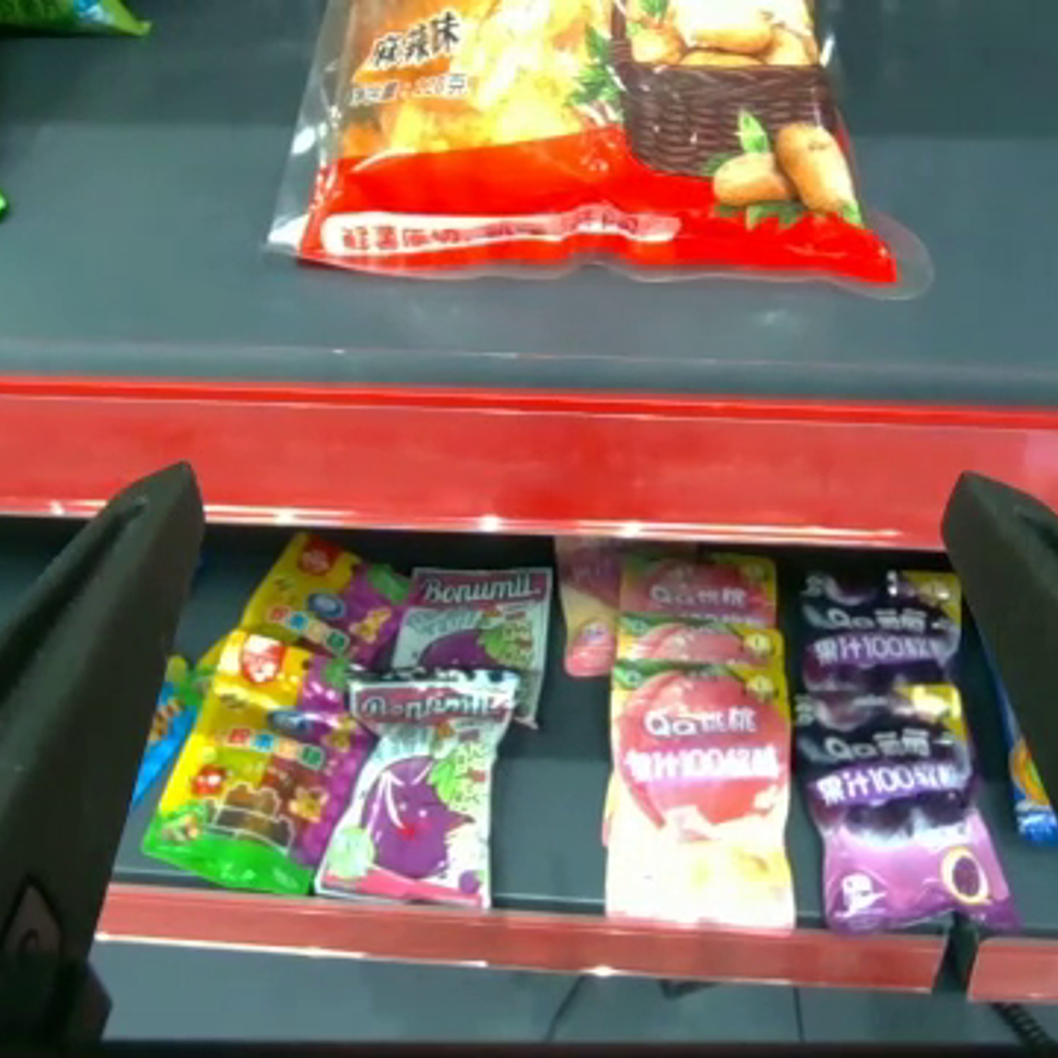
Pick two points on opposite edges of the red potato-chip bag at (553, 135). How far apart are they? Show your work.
Physical span ≈ 16.5 cm
Endpoints: (300, 125), (849, 148)
Span in pixels = √((849 - 300)² + (148 - 125)²) = 549 px
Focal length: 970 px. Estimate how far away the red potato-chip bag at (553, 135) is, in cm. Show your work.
Distance from the camera = focal length · physical span / span in pixels = 970 · 16.5 / 549 = 29.2 cm
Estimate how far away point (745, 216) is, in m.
0.285
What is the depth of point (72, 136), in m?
0.356
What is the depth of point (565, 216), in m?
0.287
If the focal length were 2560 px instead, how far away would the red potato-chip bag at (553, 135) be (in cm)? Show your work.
Distance from the camera = focal length · physical span / span in pixels = 2560 · 16.5 / 549 = 76.9 cm
